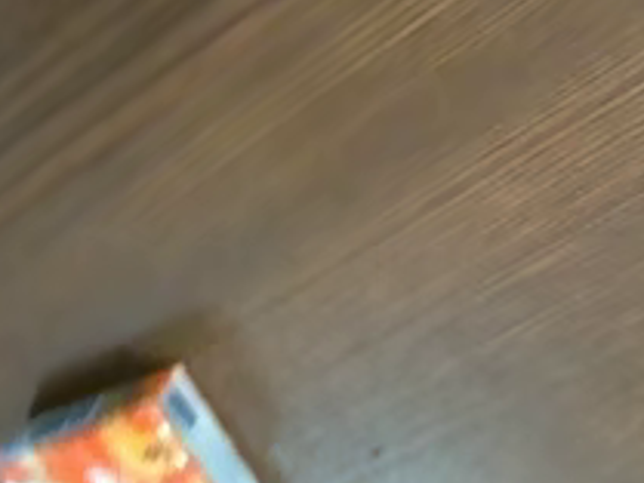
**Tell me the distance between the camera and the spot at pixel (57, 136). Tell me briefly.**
31.8cm, roughly.

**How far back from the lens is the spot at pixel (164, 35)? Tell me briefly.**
29.1cm or so.

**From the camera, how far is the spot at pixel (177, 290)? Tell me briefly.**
Somewhere near 32.9cm.

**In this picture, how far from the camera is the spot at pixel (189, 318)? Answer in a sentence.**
The camera is 33.2cm from the spot at pixel (189, 318).

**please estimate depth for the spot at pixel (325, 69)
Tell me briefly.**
Looks like 28.0cm.

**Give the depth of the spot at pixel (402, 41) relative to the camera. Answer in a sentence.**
It's roughly 26.9cm from the lens.

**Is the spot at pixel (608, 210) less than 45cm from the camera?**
yes

